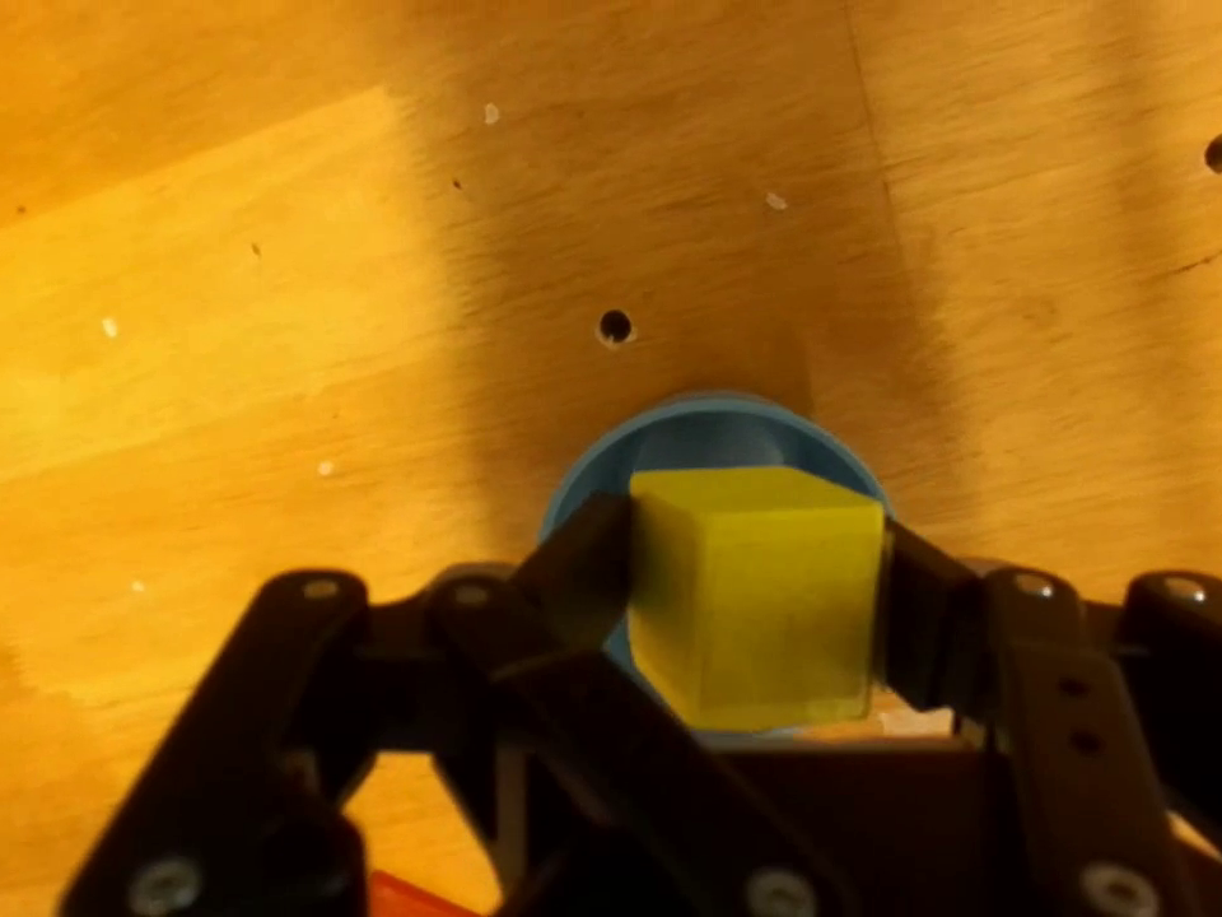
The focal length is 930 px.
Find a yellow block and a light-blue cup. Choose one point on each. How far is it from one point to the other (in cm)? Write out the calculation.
Yellow block: at (755, 536), depth: about 14.2 cm
Light-blue cup: at (716, 428), depth: about 25.6 cm
Offset in the image plane: about 2.5 cm
Depth offset = 25.6 - 14.2 = 11.4 cm
Straight-line distance = sqrt(offset in the image plane^2 + depth offset^2) = sqrt(2.5^2 + 11.4^2) = 11.7 cm
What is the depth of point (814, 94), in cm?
25.2
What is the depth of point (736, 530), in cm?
14.2
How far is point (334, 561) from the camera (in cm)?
31.0
